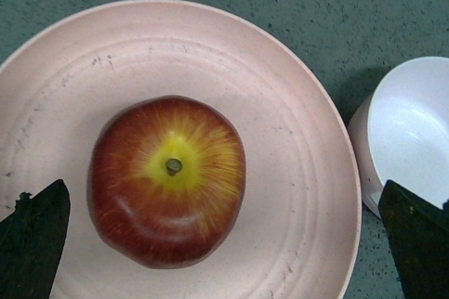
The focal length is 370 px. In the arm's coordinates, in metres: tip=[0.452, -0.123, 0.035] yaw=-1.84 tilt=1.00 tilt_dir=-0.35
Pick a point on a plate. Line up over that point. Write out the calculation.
Plate: at (271, 287)
Spot straight below the gripper: (192, 230)
Offset right in the image ≈ 0.058 m
Offset up in the image ≈ -0.016 m
Image right, in the arm's axes = (cos(yaw), sin(yaw)) = (cos(-1.84), sin(-1.84)) = (-0.266, -0.964)
Image up, in the arm's axes = (-sin(yaw), cos(yaw)) = (0.964, -0.266)
Move = offset right · image right + offset up · image up = 0.058 · (-0.266, -0.964) + (-0.016) · (0.964, -0.266) = (-0.031, -0.052) m
New position = tip + move = (0.452, -0.123) + (-0.031, -0.052) = (0.421, -0.175) m
Distance to move = √((-0.031)² + (-0.052)²) = 0.061 m
Lined up before the move (within 0.02 m)? 0.061 ≥ 0.02, so no
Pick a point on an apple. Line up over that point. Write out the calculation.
Apple: at (168, 167)
Spot straight below the gripper: (192, 230)
Offset right in the image ≈ -0.012 m
Offset up in the image ≈ 0.024 m
Image right, in the arm's axes = (cos(yaw), sin(yaw)) = (cos(-1.84), sin(-1.84)) = (-0.266, -0.964)
Image up, in the arm's axes = (-sin(yaw), cos(yaw)) = (0.964, -0.266)
Move = offset right · image right + offset up · image up = -0.012 · (-0.266, -0.964) + 0.024 · (0.964, -0.266) = (0.026, 0.005) m
New position = tip + move = (0.452, -0.123) + (0.026, 0.005) = (0.478, -0.118) m
Distance to move = √(0.026² + 0.005²) = 0.026 m
Lined up before the move (within 0.02 m)? 0.026 ≥ 0.02, so no
